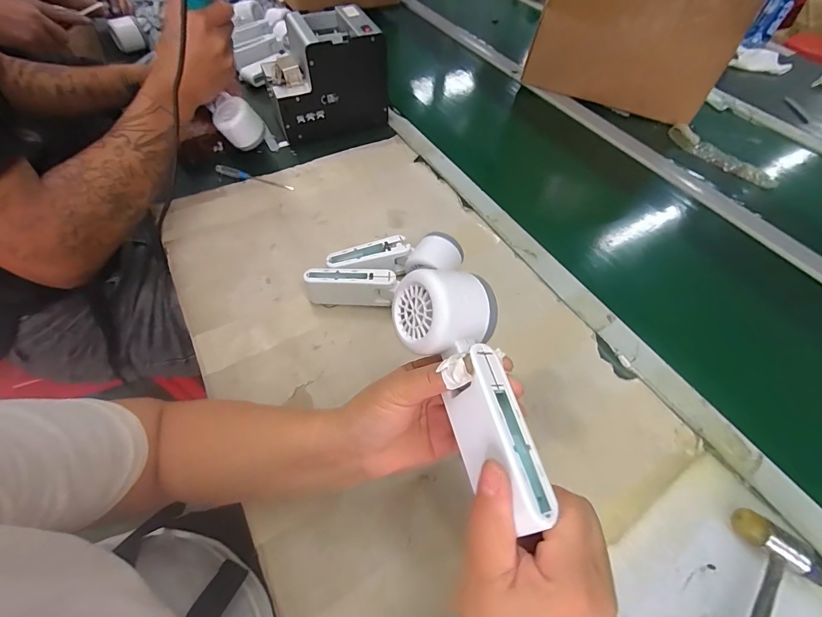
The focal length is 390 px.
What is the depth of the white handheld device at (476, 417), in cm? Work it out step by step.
Edge pixels: (437, 268), (518, 537)
Actual size parallel to the image plane ≈ 17.5 cm
Size in the image = √((518 - 437)² + (537 - 268)²) = 281 px
Distance from the camera = focal length · actual size / size in the image = 390 · 17.5 / 281 = 24.3 cm
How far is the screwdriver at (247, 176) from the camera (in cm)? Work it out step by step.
Edge pixels: (215, 168), (294, 189)
Actual size parallel to the image plane ≈ 12.7 cm
Size in the image = √((294 - 215)² + (189 - 168)²) = 82 px
Distance from the camera = focal length · actual size / size in the image = 390 · 12.7 / 82 = 60.4 cm
